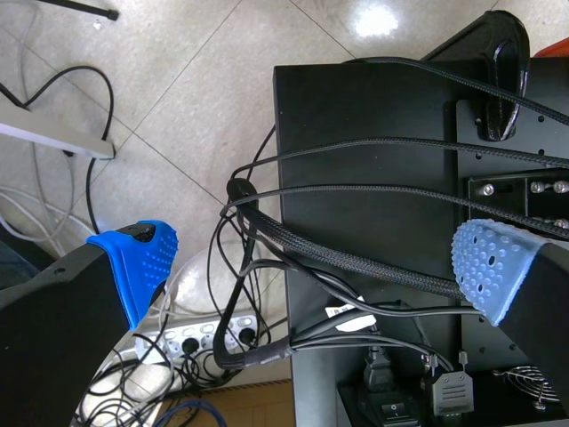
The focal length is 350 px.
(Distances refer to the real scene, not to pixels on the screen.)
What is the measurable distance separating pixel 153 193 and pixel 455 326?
66.3 centimetres

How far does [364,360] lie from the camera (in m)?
0.330

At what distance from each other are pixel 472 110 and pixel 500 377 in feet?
0.842

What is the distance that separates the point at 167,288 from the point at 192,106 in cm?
41.4

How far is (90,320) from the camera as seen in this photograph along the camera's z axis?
76 millimetres

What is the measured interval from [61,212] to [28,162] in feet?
0.420

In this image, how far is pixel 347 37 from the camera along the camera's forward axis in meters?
0.772

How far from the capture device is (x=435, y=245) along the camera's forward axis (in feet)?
1.072

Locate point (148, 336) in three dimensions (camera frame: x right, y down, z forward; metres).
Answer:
(-0.308, 0.256, 0.769)

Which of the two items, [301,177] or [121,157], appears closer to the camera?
[301,177]

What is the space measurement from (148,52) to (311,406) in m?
0.759

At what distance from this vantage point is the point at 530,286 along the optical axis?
0.076 meters

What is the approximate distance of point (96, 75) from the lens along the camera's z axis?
0.750 meters

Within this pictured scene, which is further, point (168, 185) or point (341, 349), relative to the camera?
point (168, 185)

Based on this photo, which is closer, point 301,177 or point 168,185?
point 301,177

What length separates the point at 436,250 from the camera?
327 mm

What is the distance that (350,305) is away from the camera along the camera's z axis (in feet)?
0.986

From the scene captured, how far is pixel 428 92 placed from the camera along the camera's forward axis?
1.019 ft

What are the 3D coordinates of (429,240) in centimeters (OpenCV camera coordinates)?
(13.3, 1.8, 32.6)

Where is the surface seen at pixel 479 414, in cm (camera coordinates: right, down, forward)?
(16.1, 16.1, 28.8)

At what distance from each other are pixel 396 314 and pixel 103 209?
28.01 inches
